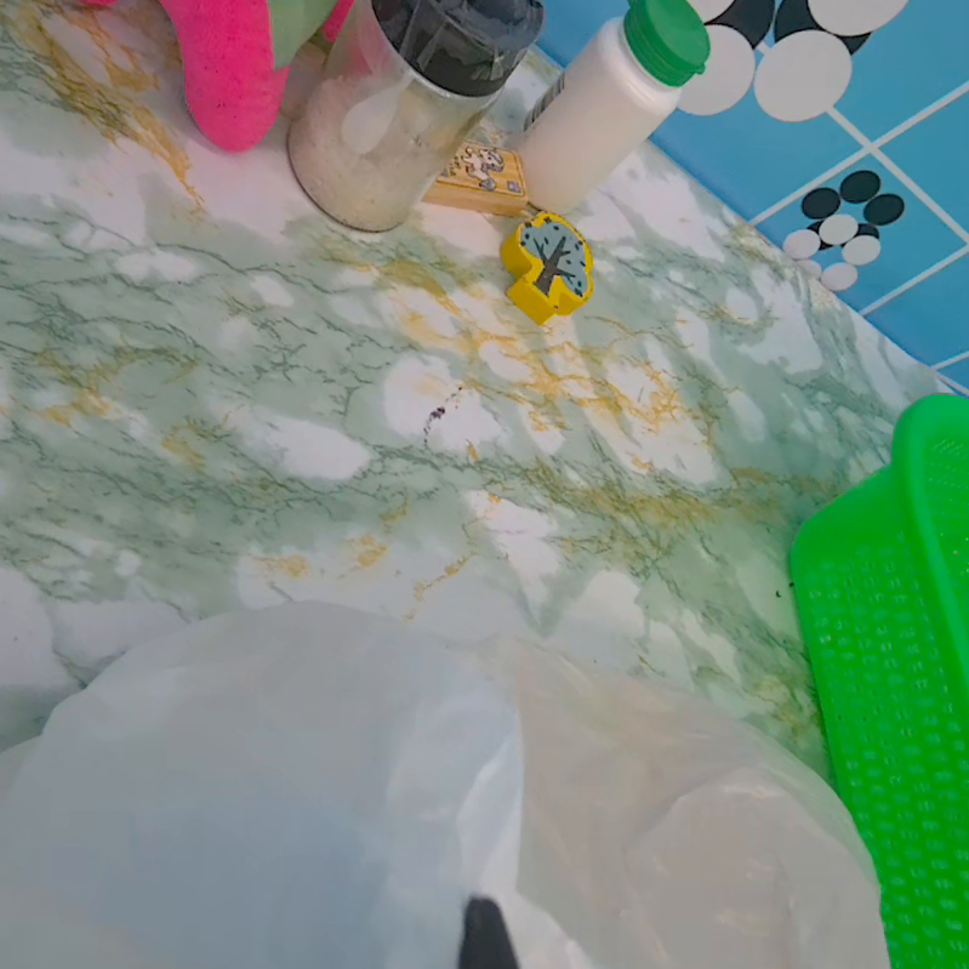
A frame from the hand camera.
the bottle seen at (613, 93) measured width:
0.05 metres
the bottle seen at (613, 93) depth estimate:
0.38 metres
